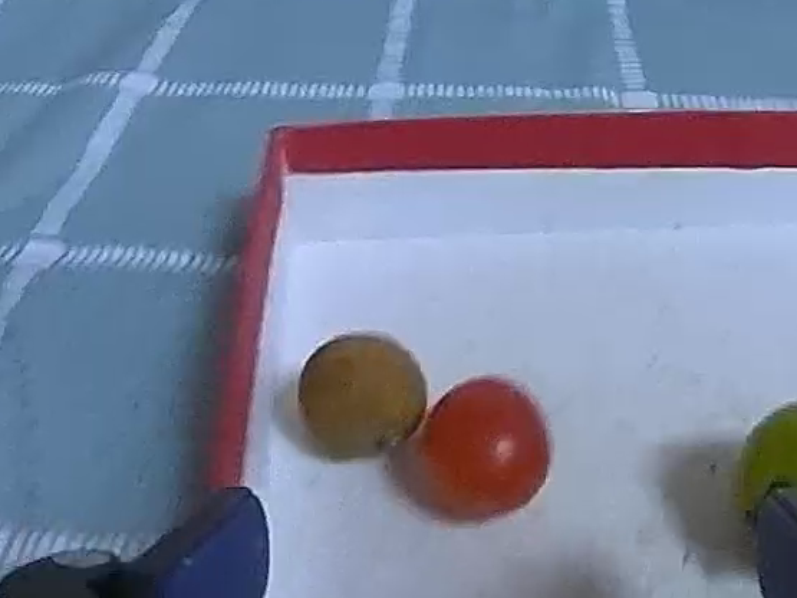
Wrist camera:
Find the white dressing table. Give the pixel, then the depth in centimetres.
This image doesn't seem to have a white dressing table in it.
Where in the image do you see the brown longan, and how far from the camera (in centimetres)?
[364, 396], 21 cm
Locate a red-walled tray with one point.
[691, 140]
